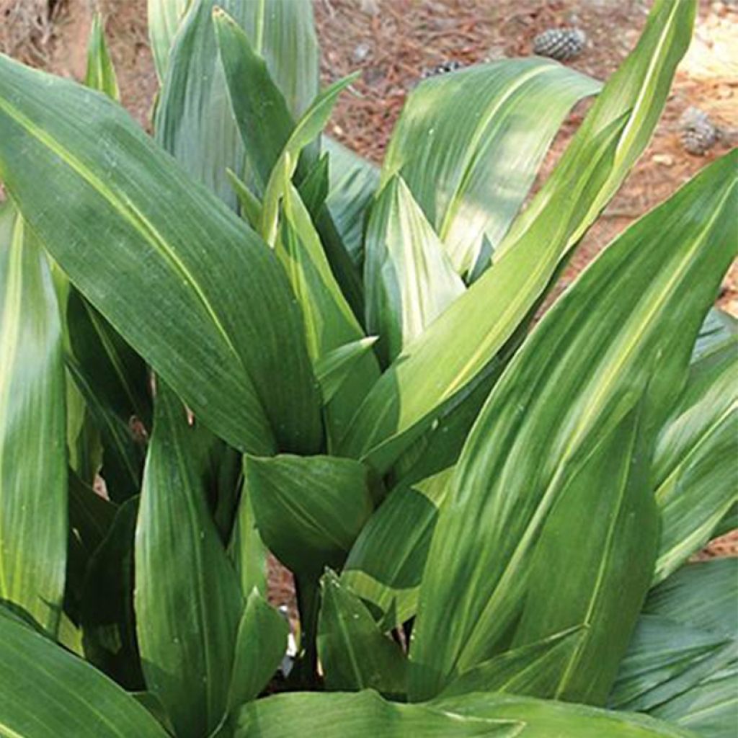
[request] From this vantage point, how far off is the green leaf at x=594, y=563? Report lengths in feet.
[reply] Approx. 4.3 feet.
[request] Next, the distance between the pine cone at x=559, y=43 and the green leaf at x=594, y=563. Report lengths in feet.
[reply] Approx. 5.2 feet.
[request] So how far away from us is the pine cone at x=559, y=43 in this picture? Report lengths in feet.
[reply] Approx. 9.1 feet.
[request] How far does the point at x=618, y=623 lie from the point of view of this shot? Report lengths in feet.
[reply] Approx. 4.4 feet.
